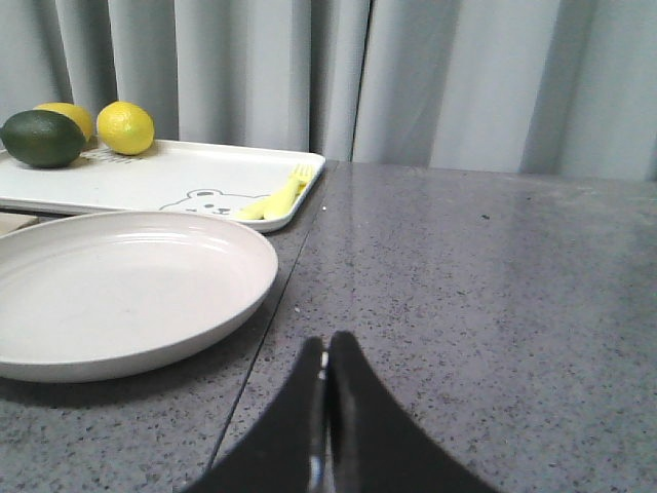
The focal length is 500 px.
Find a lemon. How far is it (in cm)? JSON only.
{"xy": [126, 128], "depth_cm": 61.9}
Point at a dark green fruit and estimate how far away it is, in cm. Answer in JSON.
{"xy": [42, 138], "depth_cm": 55.5}
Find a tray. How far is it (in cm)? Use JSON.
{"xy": [188, 177], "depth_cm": 58.3}
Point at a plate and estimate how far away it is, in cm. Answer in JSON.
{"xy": [110, 295], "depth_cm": 33.0}
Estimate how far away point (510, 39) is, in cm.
63.1
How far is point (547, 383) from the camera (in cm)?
26.8
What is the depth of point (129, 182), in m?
0.556
